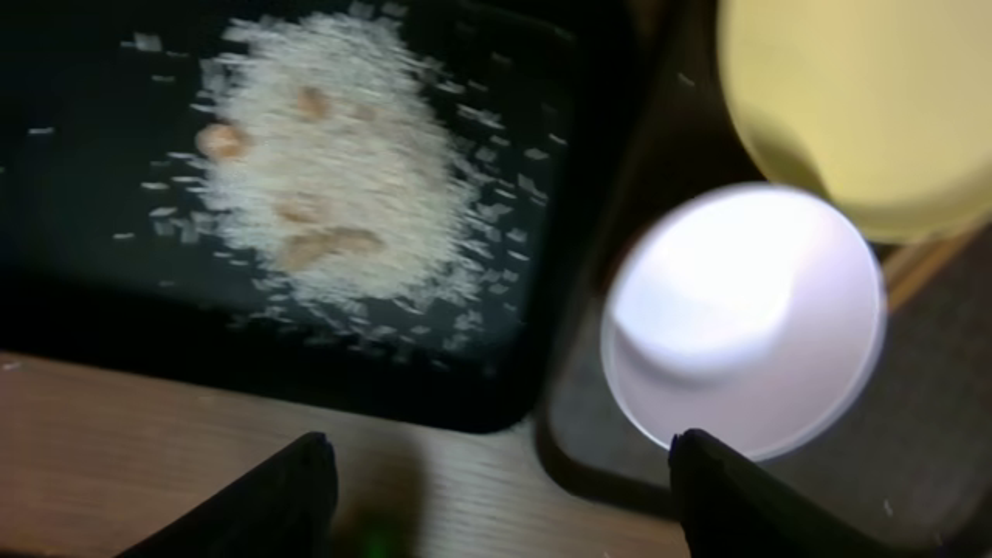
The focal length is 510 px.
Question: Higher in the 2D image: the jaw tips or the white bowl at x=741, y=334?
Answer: the white bowl at x=741, y=334

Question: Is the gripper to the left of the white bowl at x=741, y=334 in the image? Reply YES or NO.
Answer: YES

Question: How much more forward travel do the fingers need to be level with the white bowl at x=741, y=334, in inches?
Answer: 5.7

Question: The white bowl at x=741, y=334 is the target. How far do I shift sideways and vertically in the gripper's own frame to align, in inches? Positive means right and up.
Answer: [4.8, -2.5]

